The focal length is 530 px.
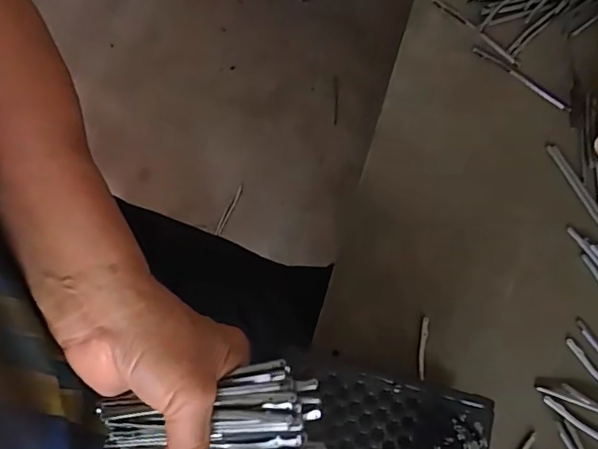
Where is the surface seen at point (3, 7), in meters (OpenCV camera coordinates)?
(-0.154, -0.113, 0.279)

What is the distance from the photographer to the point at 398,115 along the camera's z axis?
49.0cm

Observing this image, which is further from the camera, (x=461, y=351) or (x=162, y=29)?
(x=162, y=29)

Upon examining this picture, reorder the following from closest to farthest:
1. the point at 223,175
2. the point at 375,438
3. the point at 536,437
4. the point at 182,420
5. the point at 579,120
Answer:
the point at 182,420
the point at 375,438
the point at 536,437
the point at 579,120
the point at 223,175

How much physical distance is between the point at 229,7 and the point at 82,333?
946mm

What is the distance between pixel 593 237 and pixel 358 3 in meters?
0.800

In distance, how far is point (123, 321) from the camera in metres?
0.260

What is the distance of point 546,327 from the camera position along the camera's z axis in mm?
447

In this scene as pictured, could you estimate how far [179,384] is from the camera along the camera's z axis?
10.35 inches

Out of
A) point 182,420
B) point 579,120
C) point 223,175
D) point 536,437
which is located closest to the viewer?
point 182,420

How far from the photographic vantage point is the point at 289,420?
0.283m

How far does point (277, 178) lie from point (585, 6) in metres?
0.590

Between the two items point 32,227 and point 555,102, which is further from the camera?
point 555,102

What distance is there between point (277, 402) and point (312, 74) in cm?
87.9

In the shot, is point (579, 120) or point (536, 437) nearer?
point (536, 437)

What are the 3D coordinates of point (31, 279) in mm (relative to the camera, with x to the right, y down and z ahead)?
(-138, 28, 276)

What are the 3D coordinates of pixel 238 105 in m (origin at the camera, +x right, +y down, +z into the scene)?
(-0.119, -0.234, 1.048)

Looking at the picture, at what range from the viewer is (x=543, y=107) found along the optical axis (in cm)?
49.5

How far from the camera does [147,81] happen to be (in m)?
1.046

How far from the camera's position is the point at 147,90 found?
1.039 meters

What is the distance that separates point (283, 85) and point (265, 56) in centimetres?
7.0

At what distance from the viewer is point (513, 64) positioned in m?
0.504

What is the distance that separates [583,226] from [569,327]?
8.8 centimetres
